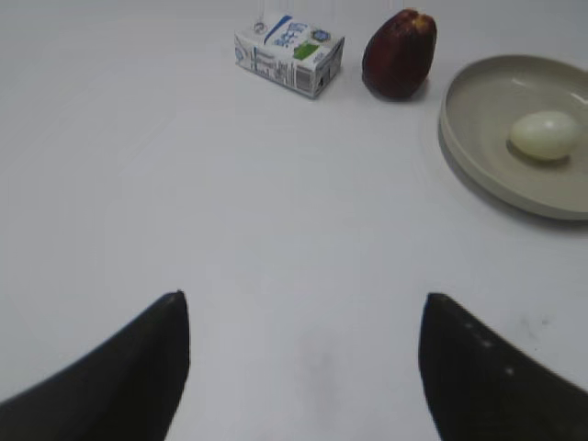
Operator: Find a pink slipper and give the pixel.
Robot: Not found
Operator: Point to a plate, then give the depth in inches.
Robot: <478, 102>, 19.7 inches
